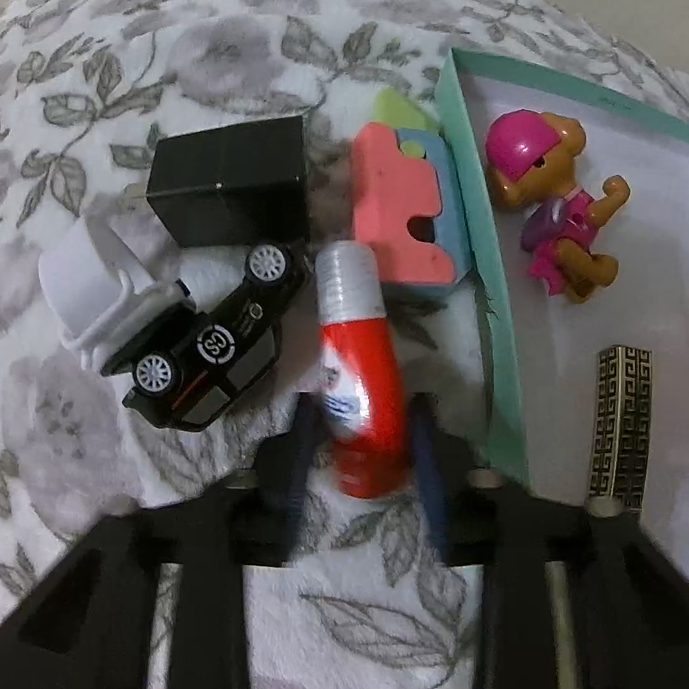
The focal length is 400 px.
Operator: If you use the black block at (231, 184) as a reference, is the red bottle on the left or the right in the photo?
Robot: right
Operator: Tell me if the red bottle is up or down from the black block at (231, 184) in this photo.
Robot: down
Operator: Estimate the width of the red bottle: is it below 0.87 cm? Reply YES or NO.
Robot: NO.
